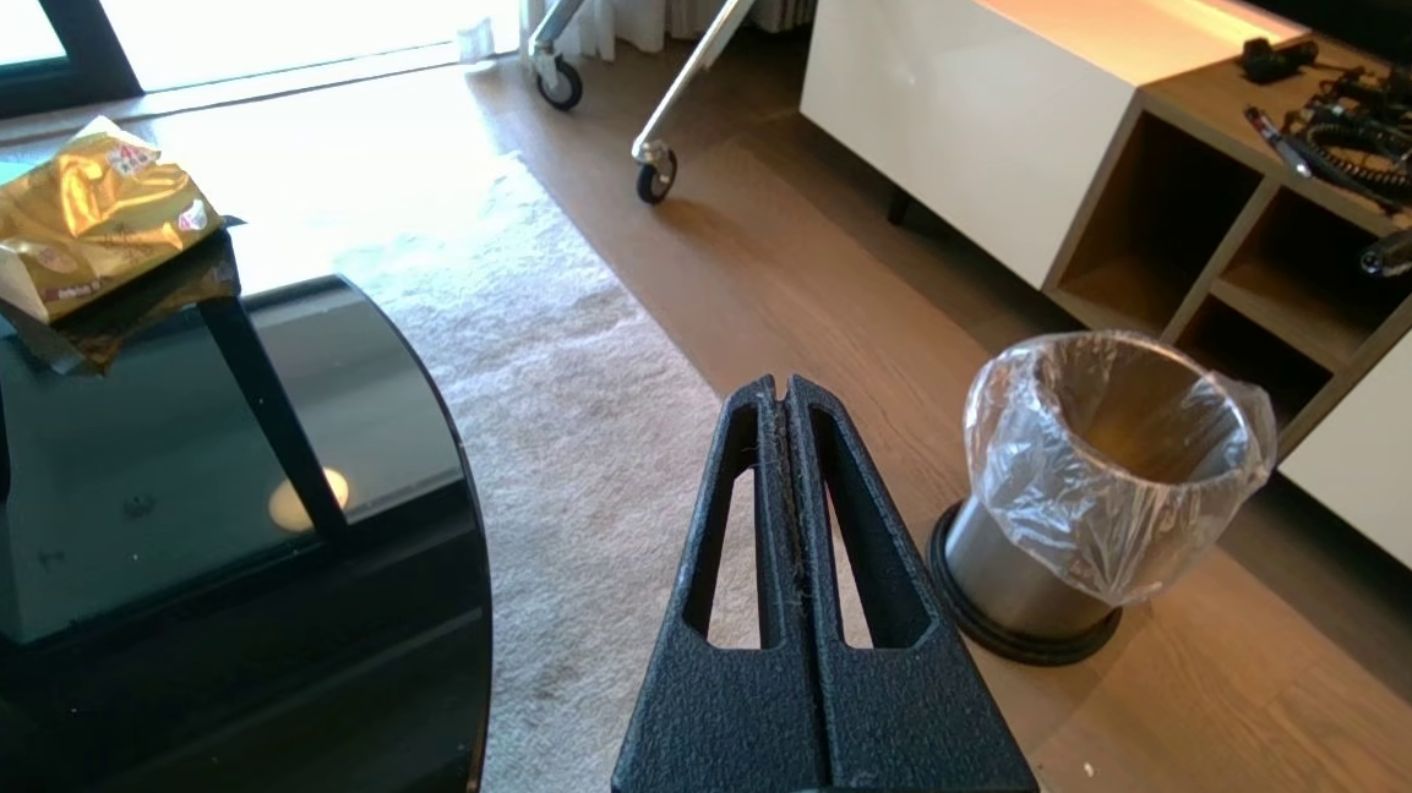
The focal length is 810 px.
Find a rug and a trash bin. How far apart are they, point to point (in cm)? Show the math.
Rug: at (583, 405), depth ≈ 109.0 cm
Trash bin: at (1106, 546), depth ≈ 64.7 cm
Difference in the image plane ≈ 50.9 cm
Depth difference = 109.0 - 64.7 = 44.3 cm
Total distance = √(difference in the image plane² + depth difference²) = √(50.9² + 44.3²) = 67.5 cm
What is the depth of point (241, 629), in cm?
37.1
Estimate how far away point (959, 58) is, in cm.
112.1
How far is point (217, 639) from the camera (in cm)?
36.7
